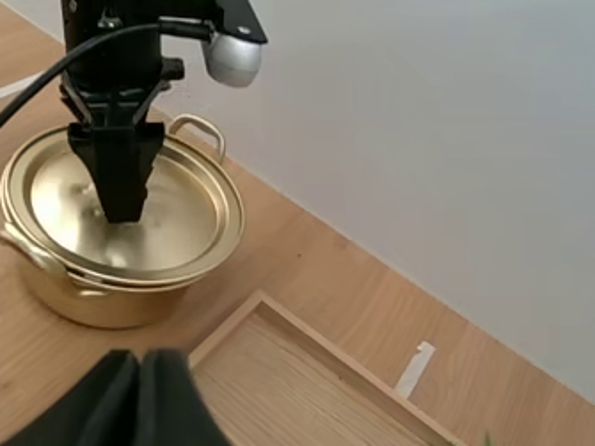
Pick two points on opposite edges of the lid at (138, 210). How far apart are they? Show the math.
Real span: about 16.7 cm
Opposite edges: (3, 201), (244, 217)
Span in the image = sqrt((244 - 3)^2 + (217 - 201)^2) = 242 px
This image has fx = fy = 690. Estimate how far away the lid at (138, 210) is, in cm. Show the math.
Depth = focal length * real span / span in the image = 690 * 16.7 / 242 = 47.6 cm
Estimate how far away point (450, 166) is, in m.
0.558
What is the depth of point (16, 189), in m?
0.463
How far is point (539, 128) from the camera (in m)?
0.507
